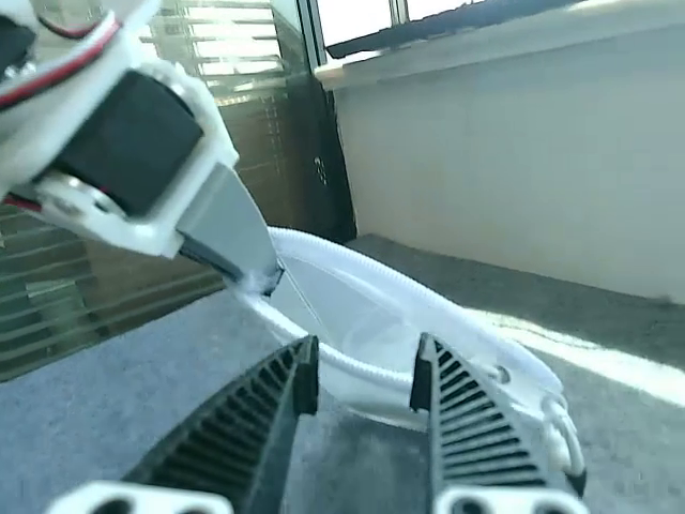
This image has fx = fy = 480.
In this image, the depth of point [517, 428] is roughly 3.8 inches.
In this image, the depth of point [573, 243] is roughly 20.1 inches.
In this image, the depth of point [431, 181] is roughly 24.9 inches.
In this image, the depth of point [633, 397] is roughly 13.5 inches.
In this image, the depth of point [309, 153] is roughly 30.1 inches.
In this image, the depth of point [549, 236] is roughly 20.8 inches.
